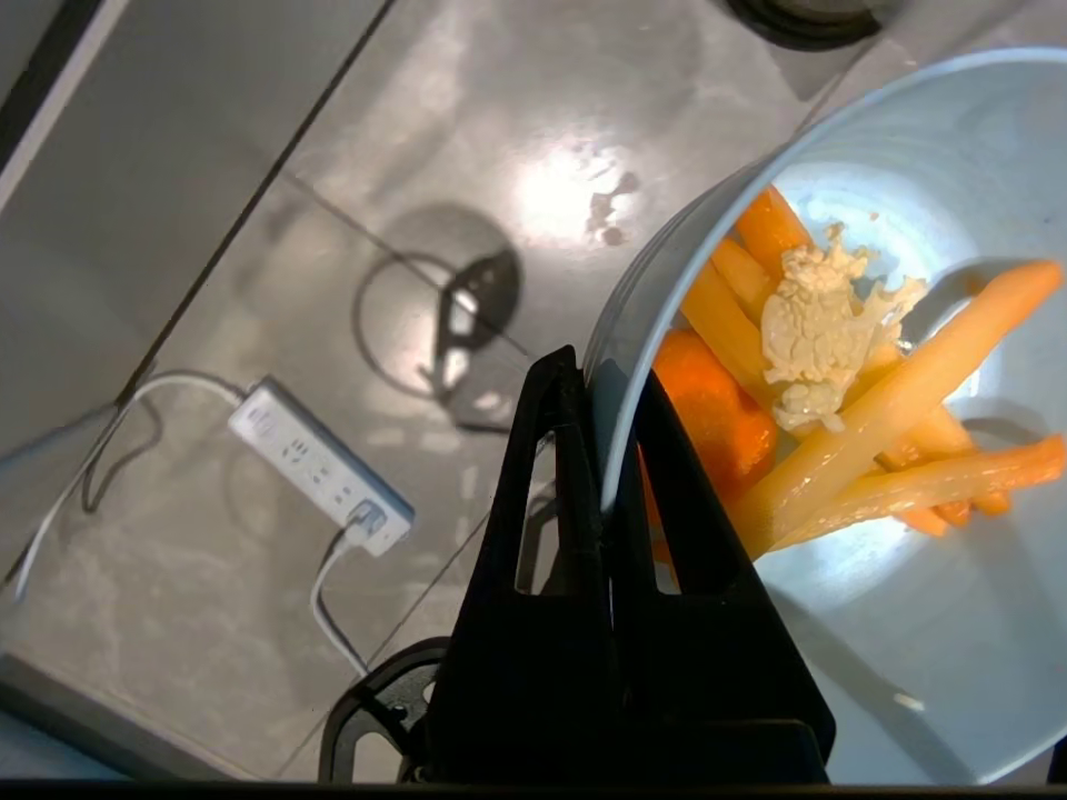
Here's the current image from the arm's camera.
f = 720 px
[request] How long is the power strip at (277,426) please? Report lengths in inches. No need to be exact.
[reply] 8 in
